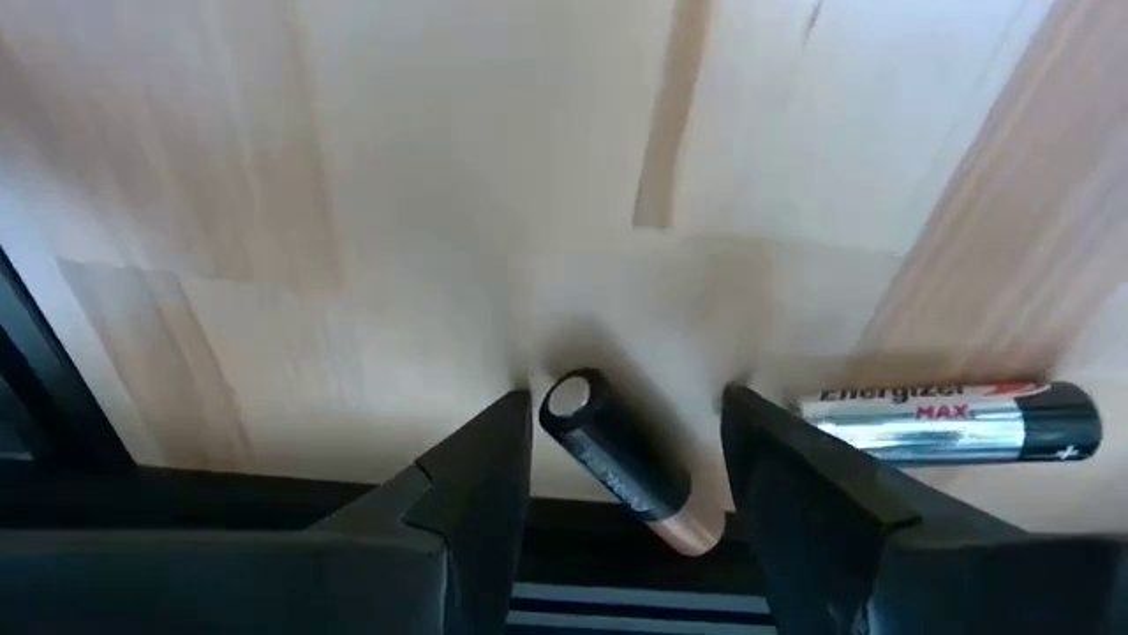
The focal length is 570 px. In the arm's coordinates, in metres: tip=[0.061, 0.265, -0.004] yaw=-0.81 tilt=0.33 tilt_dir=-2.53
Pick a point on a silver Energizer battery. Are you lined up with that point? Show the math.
Silver Energizer battery: pixel (996, 422)
Going straight down, the gripper lands at: (627, 417)
Gap right in the picture ≈ 0.060 m
Gap up in the picture ≈ 0.012 m
Picture right, in the arm's axes = (cos(yaw), sin(yaw)) = (cos(-0.81), sin(-0.81)) = (0.689, -0.724)
Picture up, in the arm's axes = (-sin(yaw), cos(yaw)) = (0.724, 0.689)
Move = gap right · picture right + gap up · picture up = 0.060 · (0.689, -0.724) + 0.012 · (0.724, 0.689) = (0.050, -0.035) m
Goal = tip + move = (0.061, 0.265) + (0.050, -0.035) = (0.111, 0.230) m
Distance to move = √(0.050² + (-0.035)²) = 0.061 m
Lined up (within 0.02 m)? 0.061 ≥ 0.02, so no
